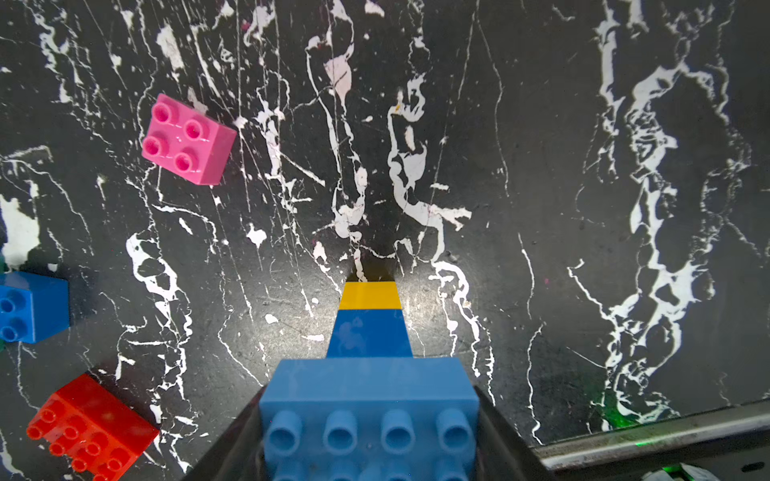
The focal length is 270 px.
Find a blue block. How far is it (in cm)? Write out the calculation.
Location: (362, 418)
Opposite edges: (262, 419), (477, 419)
Size in the image = 477 - 262 = 215 px
Physical size ~ 5.8 cm
Depth = focal length * physical size / size in the image = 270 * 5.8 / 215 = 7.3 cm
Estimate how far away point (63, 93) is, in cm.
14.4
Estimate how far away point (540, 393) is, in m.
0.18
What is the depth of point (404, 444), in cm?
6.9
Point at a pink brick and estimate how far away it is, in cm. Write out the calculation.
Location: (188, 144)
Opposite edges: (172, 172), (201, 113)
Size in the image = sqrt((201 - 172)**2 + (172 - 113)**2) = 66 px
Physical size ~ 3.1 cm
Depth = focal length * physical size / size in the image = 270 * 3.1 / 66 = 12.7 cm
